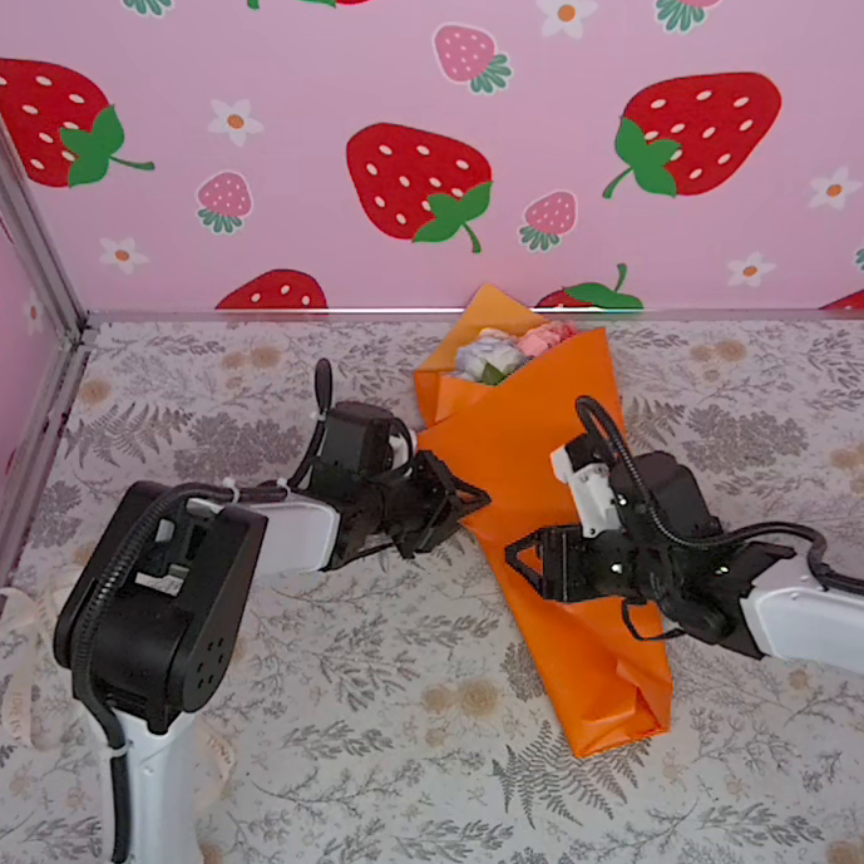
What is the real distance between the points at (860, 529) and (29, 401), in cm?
103.9
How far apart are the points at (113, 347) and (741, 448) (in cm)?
81.6
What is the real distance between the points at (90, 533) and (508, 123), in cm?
66.9
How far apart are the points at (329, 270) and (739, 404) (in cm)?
56.5
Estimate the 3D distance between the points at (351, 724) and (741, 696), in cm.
38.6
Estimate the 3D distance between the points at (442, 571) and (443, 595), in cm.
2.8
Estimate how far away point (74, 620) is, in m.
0.552
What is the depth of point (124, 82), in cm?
101.8
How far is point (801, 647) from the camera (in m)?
0.628
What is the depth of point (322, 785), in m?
0.851
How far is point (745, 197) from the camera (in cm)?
113.9
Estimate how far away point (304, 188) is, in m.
1.125
